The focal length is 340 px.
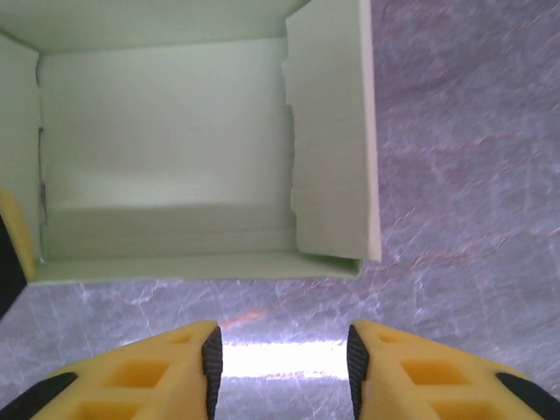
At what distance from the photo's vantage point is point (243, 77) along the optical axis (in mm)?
167

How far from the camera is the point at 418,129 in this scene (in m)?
0.17

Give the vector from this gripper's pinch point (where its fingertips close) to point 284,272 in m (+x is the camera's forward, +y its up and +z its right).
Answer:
(0.056, 0.007, 0.000)

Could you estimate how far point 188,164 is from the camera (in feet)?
0.55

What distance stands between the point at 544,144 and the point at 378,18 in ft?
0.35

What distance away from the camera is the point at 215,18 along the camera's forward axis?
0.492 feet

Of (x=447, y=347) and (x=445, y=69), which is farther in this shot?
(x=445, y=69)

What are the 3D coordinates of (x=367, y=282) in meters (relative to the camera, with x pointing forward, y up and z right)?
(0.176, -0.039, 0.043)

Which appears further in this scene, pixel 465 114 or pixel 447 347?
pixel 465 114

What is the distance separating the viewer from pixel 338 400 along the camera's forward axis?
0.18 m

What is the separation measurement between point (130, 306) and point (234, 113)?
0.11m

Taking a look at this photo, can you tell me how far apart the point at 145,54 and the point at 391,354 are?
0.17m

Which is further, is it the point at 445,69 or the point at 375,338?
the point at 445,69

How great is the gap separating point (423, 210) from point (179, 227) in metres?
0.12

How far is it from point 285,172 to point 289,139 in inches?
0.65

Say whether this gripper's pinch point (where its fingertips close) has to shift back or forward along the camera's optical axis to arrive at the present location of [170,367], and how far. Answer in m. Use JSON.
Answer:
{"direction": "back", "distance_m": 0.026}

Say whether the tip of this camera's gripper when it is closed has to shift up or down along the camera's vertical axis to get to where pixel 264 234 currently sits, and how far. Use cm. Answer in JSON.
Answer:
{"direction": "up", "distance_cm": 2.2}

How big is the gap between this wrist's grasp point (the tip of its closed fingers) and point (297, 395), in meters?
0.11

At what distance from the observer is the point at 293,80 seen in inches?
6.36

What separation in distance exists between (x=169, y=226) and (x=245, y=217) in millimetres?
38

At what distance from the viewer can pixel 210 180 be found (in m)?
0.17

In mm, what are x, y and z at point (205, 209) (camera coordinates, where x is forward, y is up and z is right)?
(170, -1, -39)

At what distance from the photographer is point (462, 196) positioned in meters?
0.17

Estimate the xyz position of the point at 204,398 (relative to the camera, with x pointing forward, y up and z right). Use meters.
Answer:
(0.077, -0.043, -0.018)

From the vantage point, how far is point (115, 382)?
2.58 inches
